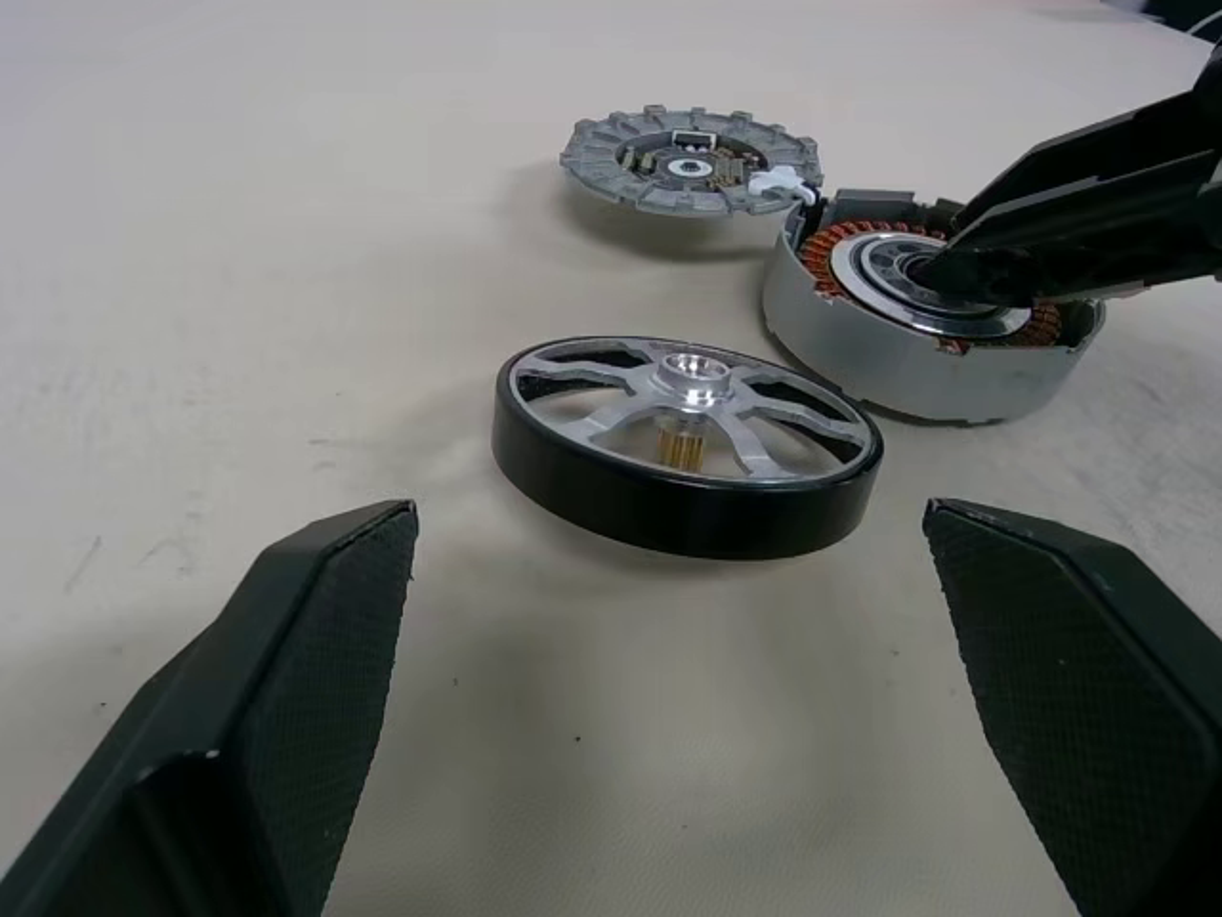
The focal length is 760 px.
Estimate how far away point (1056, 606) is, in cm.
7.4
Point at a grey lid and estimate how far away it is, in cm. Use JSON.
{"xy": [634, 161], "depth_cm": 26.3}
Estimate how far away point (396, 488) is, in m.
0.170
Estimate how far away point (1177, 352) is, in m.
0.243
